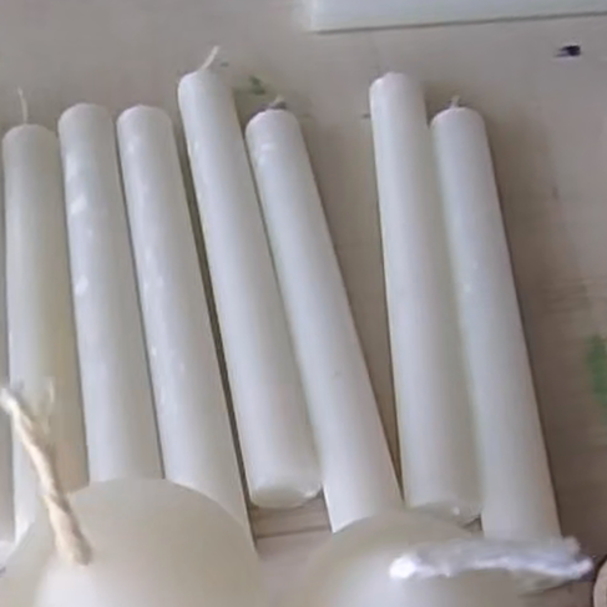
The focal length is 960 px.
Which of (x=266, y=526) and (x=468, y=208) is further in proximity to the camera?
(x=468, y=208)

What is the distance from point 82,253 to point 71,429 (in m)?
0.094

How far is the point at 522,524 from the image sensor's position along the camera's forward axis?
359 mm

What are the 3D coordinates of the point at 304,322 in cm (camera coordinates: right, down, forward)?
(0.1, 0.8, 41.8)

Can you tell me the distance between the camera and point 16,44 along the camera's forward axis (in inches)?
22.73

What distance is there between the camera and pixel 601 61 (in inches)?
21.84

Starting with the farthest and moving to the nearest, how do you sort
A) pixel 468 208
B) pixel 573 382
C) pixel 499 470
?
pixel 468 208, pixel 573 382, pixel 499 470

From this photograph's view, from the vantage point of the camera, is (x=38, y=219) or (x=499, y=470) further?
(x=38, y=219)

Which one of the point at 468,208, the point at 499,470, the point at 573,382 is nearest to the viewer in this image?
the point at 499,470

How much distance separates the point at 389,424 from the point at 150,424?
0.322 feet

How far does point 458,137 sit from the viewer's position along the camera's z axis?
1.599 ft

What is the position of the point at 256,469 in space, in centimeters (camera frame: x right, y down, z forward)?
(-1.9, 6.7, 38.5)

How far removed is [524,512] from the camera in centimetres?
36.2

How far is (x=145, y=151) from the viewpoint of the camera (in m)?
0.490

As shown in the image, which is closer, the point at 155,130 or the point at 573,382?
the point at 573,382

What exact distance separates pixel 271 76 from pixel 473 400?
25.4 cm

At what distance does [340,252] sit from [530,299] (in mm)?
92

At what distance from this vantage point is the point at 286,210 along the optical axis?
0.461 meters

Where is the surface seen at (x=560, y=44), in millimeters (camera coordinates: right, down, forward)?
(151, -153, 569)

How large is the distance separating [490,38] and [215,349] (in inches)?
11.04

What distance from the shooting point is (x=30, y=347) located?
1.373ft

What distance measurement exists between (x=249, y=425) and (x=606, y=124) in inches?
10.77

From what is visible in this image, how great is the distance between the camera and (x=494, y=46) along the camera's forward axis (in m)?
0.570
